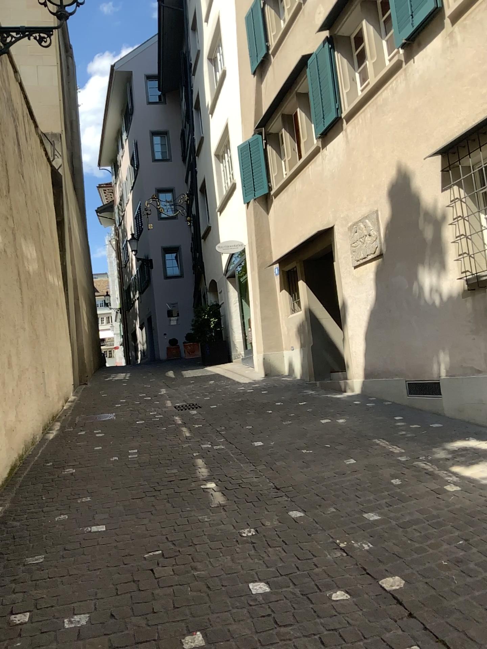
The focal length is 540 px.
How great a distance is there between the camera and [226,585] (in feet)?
9.05

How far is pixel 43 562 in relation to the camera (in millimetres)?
3100

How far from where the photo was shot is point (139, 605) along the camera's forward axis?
103 inches

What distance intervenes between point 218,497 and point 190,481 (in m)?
0.43

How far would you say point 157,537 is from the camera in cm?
336

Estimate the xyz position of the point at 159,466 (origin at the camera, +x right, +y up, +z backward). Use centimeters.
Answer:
(-75, -128, -482)

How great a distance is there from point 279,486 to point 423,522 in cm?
118

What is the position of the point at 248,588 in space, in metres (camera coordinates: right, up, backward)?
(0.02, -1.34, -2.72)

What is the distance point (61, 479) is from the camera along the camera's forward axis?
179 inches

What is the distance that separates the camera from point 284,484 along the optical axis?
13.9 ft

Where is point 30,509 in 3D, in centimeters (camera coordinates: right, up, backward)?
(-155, -135, -392)

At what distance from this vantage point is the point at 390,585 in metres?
2.69

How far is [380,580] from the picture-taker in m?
2.74

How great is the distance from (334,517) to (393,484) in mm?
719

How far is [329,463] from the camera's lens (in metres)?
4.64
